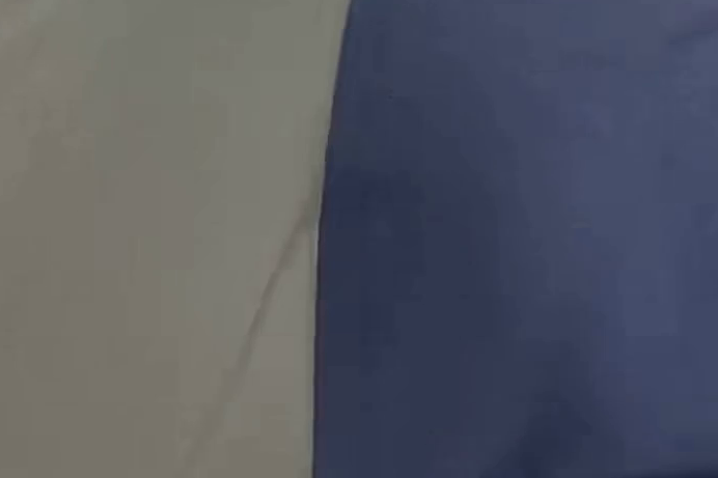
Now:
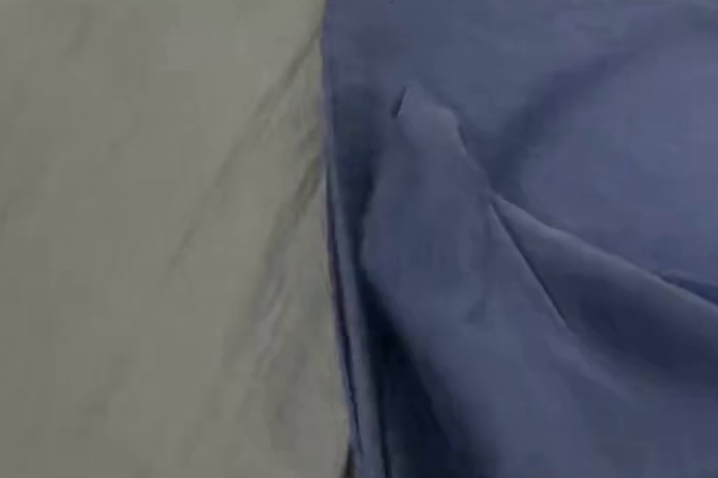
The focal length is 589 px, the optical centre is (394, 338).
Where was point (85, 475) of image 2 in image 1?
[260, 105]
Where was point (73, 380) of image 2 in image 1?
[251, 68]
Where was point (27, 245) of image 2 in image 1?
[216, 16]
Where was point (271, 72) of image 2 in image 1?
out of view
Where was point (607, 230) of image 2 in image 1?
[554, 18]
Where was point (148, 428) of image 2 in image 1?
[295, 85]
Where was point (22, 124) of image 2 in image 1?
out of view
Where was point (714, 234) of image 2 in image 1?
[632, 26]
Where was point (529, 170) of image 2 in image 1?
out of view
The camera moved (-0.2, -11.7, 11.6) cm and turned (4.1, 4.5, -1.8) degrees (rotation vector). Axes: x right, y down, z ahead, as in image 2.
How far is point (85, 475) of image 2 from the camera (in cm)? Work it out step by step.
Match in image 1: (260, 105)
Lens distortion: too large to triangulate
Depth by eye ≈ 12.2 cm
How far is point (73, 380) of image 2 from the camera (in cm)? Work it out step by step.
Match in image 1: (251, 68)
Lens distortion: too large to triangulate
Depth by eye ≈ 13.0 cm
